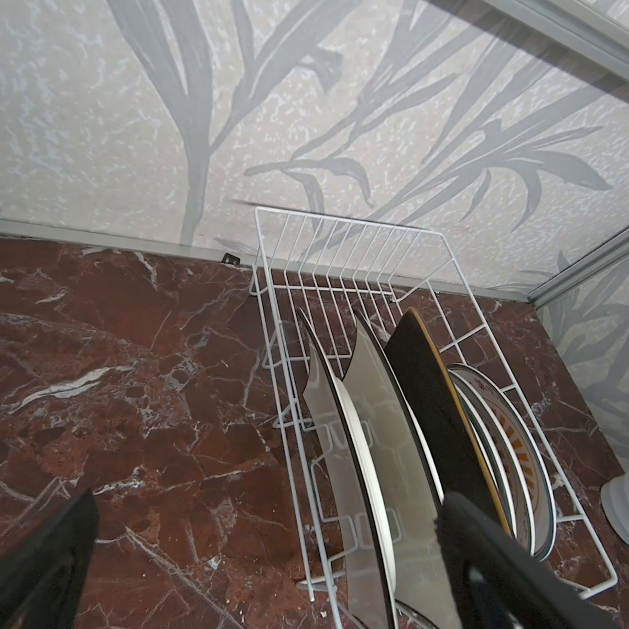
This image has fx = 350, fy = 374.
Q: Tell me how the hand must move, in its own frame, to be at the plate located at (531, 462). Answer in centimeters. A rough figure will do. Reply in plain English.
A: You'd move 24 centimetres to the right, 17 centimetres down and 16 centimetres forward.
